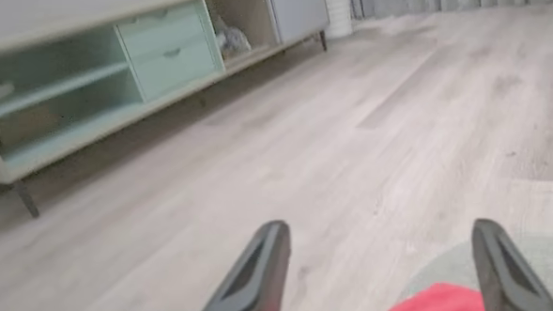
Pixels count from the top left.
Roughly how far is point 396,60 from point 75,272 in the actual scene, in centimetres? Digits only.

183.5

Say which is nearer to the lens: point 422,238 or point 204,182.

point 422,238

What depth would a depth sensor at the camera report for point 75,272, in centimetres? Digits only.

124.6

